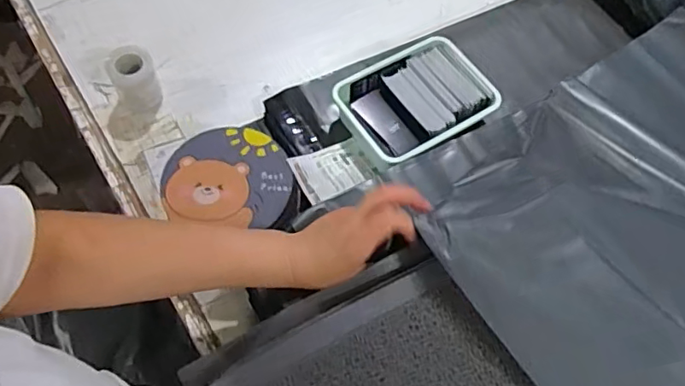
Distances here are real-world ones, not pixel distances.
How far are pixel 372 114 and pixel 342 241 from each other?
0.225m

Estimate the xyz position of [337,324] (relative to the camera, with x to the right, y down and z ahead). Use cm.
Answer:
(-0.4, 11.3, 48.0)

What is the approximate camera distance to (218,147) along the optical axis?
588 millimetres

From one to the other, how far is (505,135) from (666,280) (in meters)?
0.222

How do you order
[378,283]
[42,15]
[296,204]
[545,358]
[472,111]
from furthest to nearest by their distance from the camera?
[42,15], [472,111], [296,204], [378,283], [545,358]

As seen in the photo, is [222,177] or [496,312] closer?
[496,312]

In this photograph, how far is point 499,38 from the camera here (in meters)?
0.761

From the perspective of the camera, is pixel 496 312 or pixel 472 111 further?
pixel 472 111

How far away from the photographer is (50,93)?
1545mm

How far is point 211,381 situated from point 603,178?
16.08 inches

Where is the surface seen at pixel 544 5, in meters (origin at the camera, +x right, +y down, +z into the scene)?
(0.289, -0.268, 0.795)

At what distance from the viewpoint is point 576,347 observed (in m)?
0.436

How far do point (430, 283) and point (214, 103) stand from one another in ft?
1.218

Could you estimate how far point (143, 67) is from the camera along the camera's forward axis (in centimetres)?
64.8

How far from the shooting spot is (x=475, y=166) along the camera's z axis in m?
0.575

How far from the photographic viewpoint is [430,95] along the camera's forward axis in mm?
648

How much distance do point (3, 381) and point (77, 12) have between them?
619mm

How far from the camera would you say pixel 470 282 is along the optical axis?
456 mm

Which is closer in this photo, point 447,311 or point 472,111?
point 447,311

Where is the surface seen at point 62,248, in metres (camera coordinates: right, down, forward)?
(-0.203, 0.041, 0.404)

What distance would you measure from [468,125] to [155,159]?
1.201 ft

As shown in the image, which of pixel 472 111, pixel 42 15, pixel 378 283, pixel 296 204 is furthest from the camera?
pixel 42 15

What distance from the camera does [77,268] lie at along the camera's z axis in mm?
415
